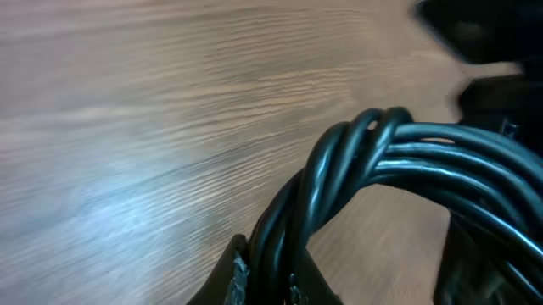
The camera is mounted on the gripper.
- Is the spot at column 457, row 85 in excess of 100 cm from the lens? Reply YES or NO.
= NO
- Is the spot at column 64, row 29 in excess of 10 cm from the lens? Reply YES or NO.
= YES
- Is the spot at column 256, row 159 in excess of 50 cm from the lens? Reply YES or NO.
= NO
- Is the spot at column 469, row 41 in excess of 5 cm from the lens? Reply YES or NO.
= YES
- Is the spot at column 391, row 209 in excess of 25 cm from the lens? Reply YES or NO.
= YES
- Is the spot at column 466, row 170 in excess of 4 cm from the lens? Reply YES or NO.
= YES
